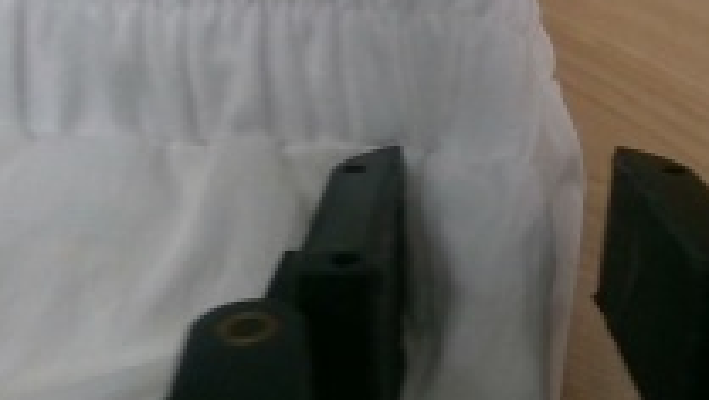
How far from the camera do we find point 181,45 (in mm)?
136

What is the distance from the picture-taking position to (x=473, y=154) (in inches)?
4.07

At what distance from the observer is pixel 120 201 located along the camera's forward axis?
0.415 feet

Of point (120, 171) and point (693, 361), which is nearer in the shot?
point (693, 361)

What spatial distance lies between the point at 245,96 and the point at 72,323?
4.7 cm

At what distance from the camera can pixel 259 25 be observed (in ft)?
0.436

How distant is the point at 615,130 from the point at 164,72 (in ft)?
0.273

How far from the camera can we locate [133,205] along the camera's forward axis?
0.125 metres

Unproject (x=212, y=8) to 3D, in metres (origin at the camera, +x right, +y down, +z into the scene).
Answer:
(-0.025, -0.035, 0.136)

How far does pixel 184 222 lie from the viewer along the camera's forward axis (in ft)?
0.397

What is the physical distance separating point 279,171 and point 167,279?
0.026 metres

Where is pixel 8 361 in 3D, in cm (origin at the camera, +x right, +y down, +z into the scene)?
(-4.8, 2.3, 11.0)

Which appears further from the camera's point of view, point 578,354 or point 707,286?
point 578,354

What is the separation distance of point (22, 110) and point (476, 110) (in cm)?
8.6

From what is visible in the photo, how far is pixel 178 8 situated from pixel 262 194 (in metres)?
0.041

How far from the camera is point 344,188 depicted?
0.303 feet

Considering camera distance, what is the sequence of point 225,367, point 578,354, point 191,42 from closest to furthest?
1. point 225,367
2. point 578,354
3. point 191,42

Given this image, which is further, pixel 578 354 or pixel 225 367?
pixel 578 354

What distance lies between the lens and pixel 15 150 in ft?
0.451

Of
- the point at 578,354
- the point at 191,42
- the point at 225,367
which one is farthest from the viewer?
the point at 191,42

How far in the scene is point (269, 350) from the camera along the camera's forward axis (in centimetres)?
6.7

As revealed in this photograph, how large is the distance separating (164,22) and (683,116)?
0.323ft

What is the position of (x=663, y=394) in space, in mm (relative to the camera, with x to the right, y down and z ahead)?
(34, 22, 79)
